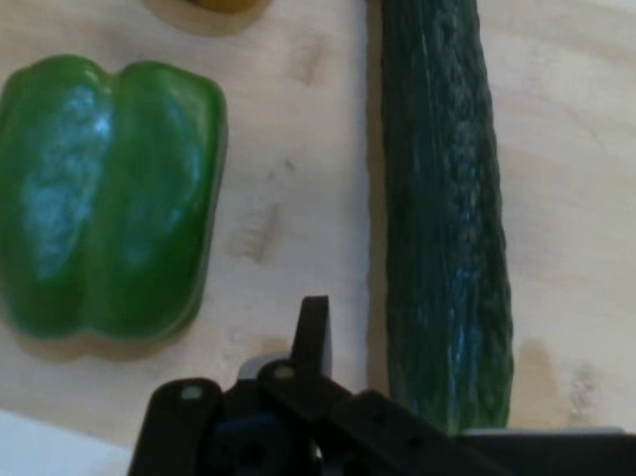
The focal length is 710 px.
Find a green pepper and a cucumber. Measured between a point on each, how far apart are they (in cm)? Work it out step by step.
Green pepper: at (104, 163), depth: about 20.0 cm
Cucumber: at (448, 284), depth: about 21.4 cm
Offset across the image: about 10.4 cm
Depth offset = 21.4 - 20.0 = 1.4 cm
Distance = sqrt(offset across the image^2 + depth offset^2) = sqrt(10.4^2 + 1.4^2) = 10.5 cm
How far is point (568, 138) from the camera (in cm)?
27.7
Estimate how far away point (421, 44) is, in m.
0.245
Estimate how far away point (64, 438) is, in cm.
23.1
